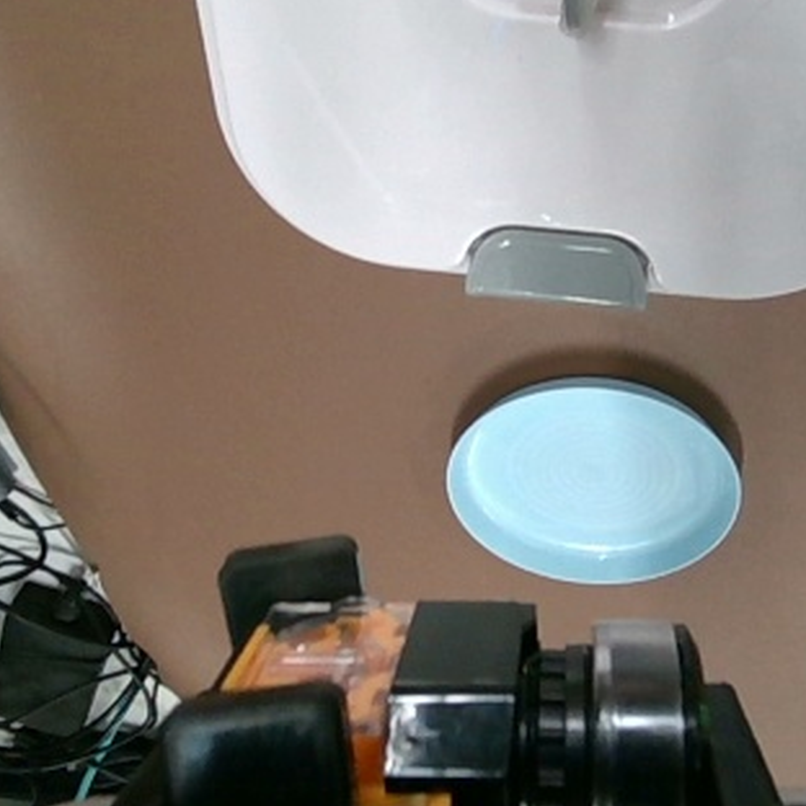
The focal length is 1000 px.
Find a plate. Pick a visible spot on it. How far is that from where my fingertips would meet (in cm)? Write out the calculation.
Where the fingertips would meet: at (463, 722), depth ≈ 16.4 cm
Plate: at (590, 481), depth ≈ 65.1 cm
Forward = object depth - fingertip depth = 65.1 - 16.4 = 48.7 cm
Right of the fingertips ≈ 5.0 cm
Down from the fingertips ≈ 2.1 cm
Distance = √(forward² + right² + down²) = √(48.7² + 5.0² + 2.1²) = 49.0 cm
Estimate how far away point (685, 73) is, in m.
0.309
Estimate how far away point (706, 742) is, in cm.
13.2
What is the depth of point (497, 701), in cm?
12.7
